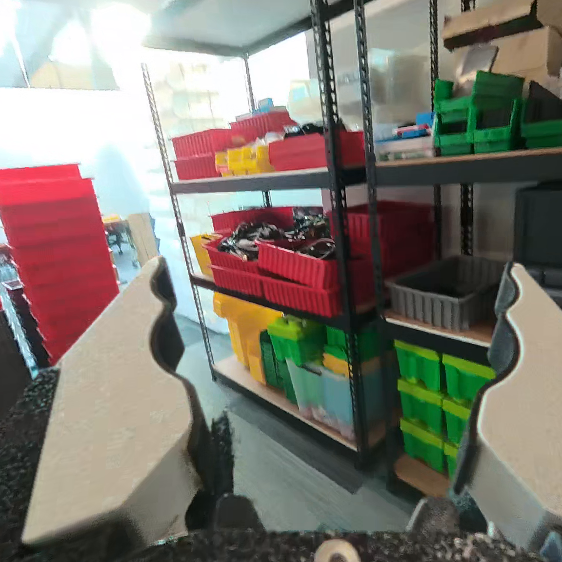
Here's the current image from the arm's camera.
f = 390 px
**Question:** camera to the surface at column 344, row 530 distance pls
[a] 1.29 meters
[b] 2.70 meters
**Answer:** a

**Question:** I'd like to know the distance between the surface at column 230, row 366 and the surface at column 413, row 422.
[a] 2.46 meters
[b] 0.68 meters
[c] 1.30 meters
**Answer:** c

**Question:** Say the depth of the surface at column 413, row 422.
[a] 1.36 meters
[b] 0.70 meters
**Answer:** a

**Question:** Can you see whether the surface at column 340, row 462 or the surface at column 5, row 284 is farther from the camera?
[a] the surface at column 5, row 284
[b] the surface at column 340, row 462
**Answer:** a

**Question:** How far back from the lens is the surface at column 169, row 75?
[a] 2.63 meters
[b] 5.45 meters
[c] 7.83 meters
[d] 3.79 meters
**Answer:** a

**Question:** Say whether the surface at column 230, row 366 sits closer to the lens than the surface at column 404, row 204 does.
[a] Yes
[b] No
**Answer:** b

